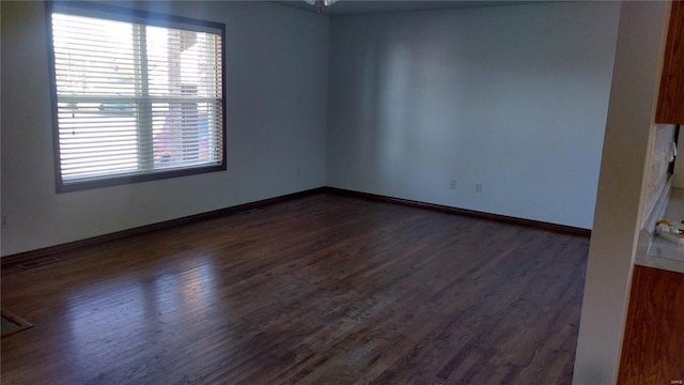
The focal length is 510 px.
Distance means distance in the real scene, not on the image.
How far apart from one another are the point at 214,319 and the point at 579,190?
158 inches

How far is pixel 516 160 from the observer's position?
223 inches

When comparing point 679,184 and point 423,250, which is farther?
point 423,250

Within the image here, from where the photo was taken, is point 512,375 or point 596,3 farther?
point 596,3

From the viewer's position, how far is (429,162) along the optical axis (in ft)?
20.6

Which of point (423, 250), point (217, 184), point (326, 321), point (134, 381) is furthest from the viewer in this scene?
point (217, 184)

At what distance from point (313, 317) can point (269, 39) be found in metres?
3.84

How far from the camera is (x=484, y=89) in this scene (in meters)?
5.74

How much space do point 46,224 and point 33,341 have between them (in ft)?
5.35

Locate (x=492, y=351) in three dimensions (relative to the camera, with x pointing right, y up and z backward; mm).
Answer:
(833, -880, -2828)

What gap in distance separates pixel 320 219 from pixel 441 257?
1683 millimetres

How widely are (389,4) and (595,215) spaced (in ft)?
14.5

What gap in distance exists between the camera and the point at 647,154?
1.84 m

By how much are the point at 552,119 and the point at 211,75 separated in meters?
3.64

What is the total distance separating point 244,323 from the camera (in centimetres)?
308

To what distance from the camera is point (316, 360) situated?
2686 mm

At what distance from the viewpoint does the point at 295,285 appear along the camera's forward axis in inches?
146

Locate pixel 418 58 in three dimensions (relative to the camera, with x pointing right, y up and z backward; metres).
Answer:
(0.92, 1.61, -6.14)

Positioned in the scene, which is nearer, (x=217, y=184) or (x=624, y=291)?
(x=624, y=291)

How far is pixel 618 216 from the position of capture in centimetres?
190

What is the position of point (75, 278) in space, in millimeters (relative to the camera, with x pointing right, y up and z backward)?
(-1940, -626, -3711)

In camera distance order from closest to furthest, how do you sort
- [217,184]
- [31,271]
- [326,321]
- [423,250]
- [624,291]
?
[624,291], [326,321], [31,271], [423,250], [217,184]

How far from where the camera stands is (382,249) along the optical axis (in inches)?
182
